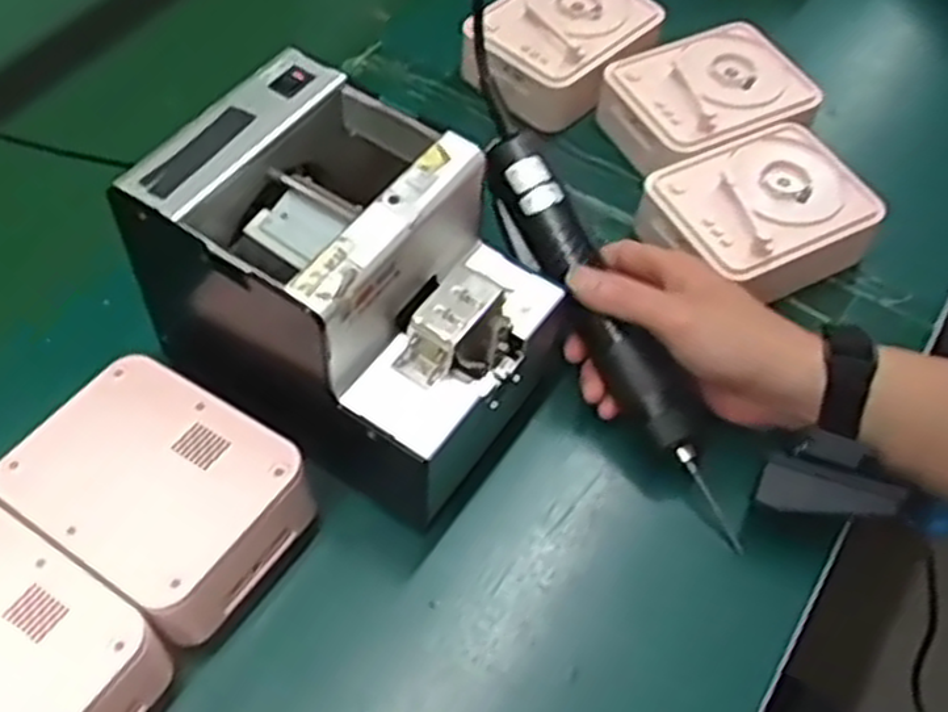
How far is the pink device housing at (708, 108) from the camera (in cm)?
66.2
